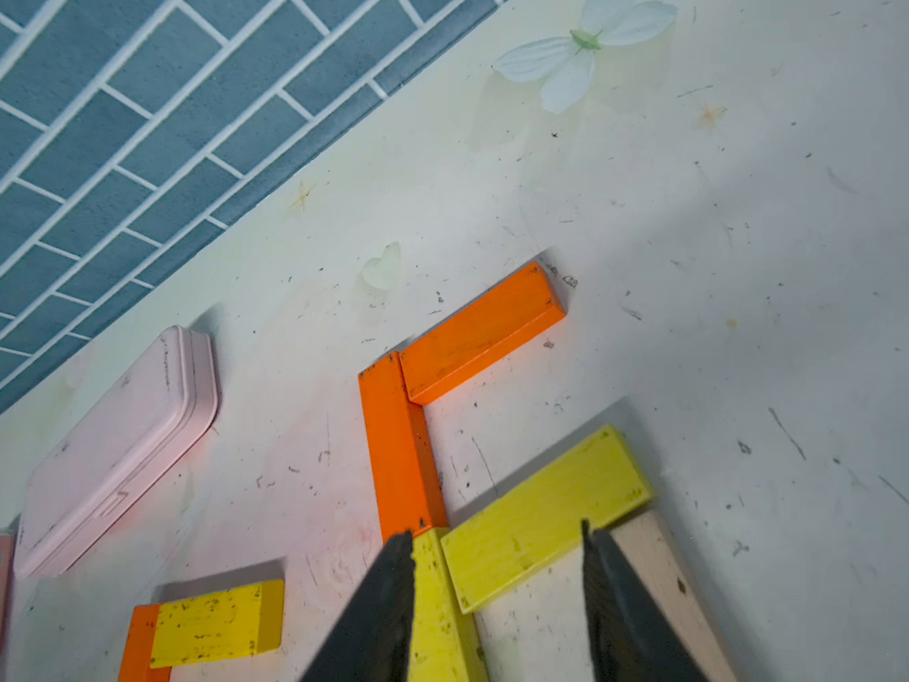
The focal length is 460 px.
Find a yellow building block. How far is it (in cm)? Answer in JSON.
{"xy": [523, 531], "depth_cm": 18.5}
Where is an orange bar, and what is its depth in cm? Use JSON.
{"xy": [518, 307], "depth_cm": 22.6}
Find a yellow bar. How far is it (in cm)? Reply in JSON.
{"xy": [447, 643], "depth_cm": 18.2}
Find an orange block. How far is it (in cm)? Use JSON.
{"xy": [144, 638], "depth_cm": 27.2}
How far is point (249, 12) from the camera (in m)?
0.34
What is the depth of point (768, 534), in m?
0.16
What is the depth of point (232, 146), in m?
0.41
